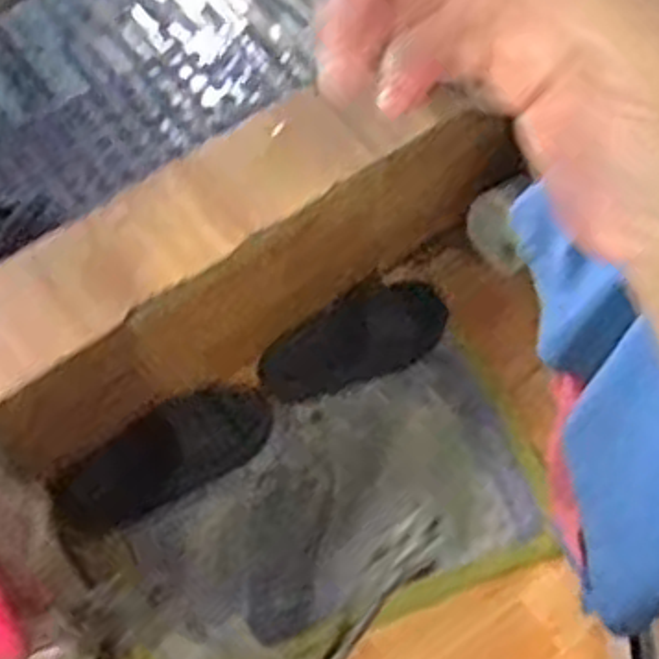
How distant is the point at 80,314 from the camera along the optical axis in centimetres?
127.4

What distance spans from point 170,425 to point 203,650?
0.30 metres

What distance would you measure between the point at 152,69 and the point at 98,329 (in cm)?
72.2

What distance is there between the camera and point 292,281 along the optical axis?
1535 mm

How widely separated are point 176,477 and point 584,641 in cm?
56.5

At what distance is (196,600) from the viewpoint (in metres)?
1.32

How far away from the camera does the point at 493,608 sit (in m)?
1.42

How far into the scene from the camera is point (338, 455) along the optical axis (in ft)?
4.95

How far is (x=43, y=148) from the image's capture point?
176.0cm

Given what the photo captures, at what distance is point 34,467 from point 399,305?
54.5 centimetres

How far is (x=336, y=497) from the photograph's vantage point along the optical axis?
147.6 cm

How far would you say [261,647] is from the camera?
1.31 meters

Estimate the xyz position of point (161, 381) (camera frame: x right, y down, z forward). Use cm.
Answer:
(-22.9, 7.2, 149.8)

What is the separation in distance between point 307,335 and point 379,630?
0.42 meters

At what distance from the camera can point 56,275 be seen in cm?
131.6

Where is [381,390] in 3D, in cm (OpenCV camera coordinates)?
(7.4, 8.8, 155.7)

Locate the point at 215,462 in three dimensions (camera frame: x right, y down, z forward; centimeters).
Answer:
(-15.1, 17.7, 145.1)
